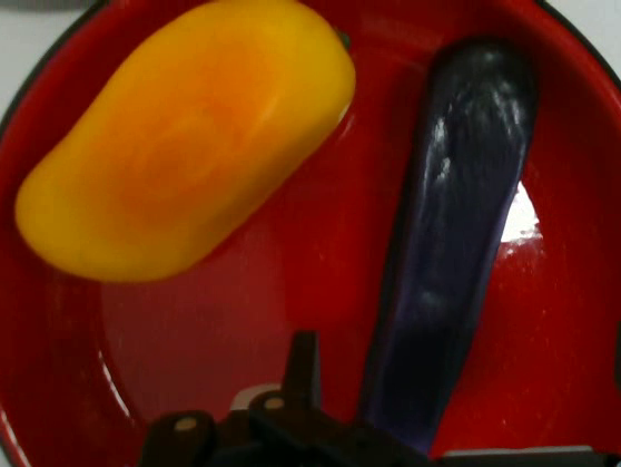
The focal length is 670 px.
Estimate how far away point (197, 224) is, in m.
0.21
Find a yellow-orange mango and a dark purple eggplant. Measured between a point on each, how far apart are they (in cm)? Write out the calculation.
Yellow-orange mango: pixel (184, 134), depth ≈ 20.1 cm
Dark purple eggplant: pixel (462, 201), depth ≈ 21.7 cm
Gap in the image plane ≈ 8.7 cm
Depth gap = 21.7 - 20.1 = 1.6 cm
Straight-line distance = √(gap in the image plane² + depth gap²) = √(8.7² + 1.6²) = 8.8 cm
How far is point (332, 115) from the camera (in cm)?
21.5
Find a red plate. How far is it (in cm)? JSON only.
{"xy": [590, 280], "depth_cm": 25.0}
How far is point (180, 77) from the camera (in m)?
0.20
